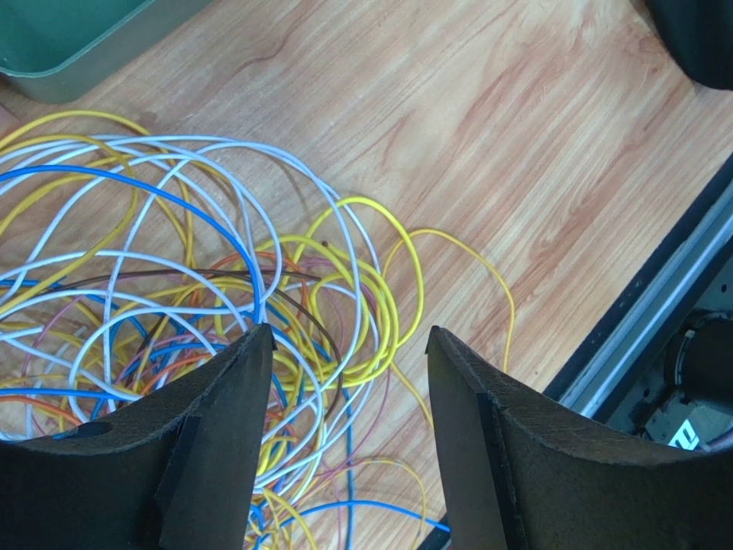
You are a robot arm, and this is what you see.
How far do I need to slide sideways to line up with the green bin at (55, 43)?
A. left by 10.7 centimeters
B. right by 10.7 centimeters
A
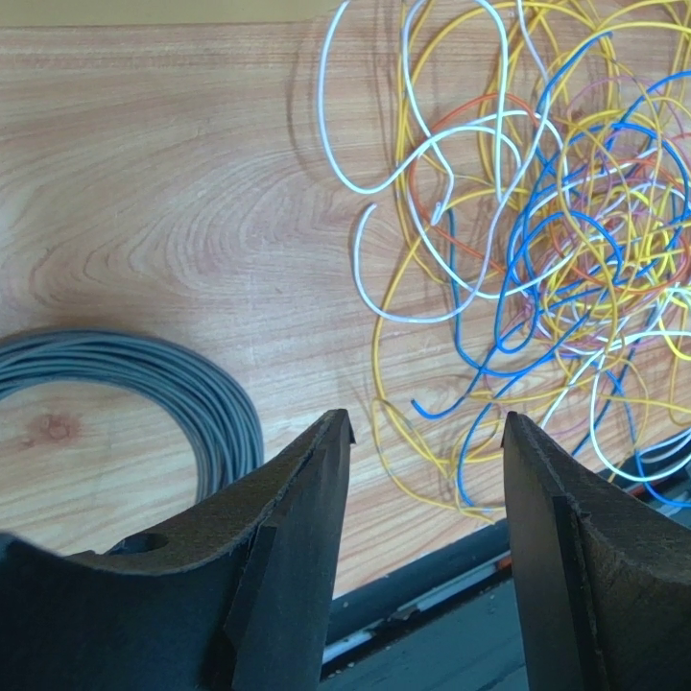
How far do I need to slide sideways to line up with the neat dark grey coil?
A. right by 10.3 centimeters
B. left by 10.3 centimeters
B
